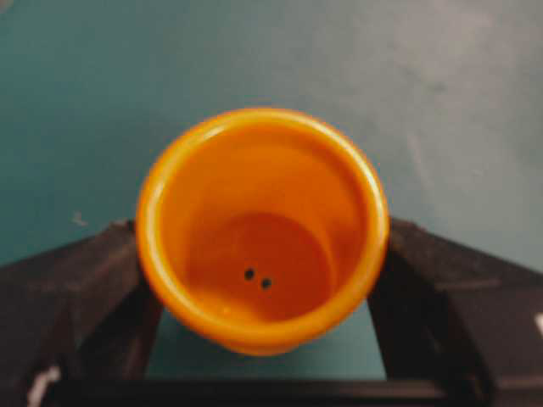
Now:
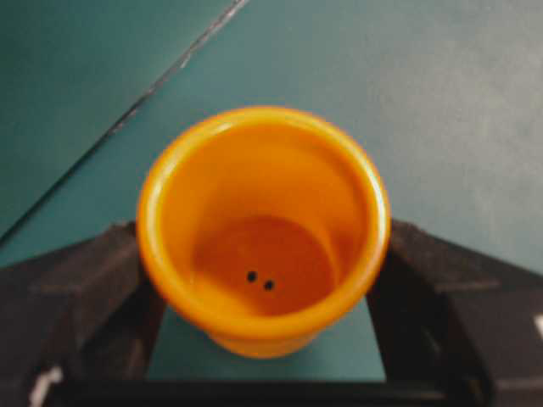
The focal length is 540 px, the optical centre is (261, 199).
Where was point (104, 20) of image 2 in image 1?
out of view
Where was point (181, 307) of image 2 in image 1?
moved
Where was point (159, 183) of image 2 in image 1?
moved
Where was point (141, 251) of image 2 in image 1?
moved
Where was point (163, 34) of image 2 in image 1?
out of view
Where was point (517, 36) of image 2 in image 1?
out of view
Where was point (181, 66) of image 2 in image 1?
out of view
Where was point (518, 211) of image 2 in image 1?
hidden
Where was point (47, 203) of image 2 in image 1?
out of view
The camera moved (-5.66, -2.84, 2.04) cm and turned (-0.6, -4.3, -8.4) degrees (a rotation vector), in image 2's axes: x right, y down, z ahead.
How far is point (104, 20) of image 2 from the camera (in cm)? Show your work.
Same point in image 1: out of view, so can't triangulate
Estimated depth ≈ 22.7 cm
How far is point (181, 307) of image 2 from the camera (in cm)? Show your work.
Same point in image 1: it moved, so can't triangulate
Estimated depth ≈ 11.0 cm
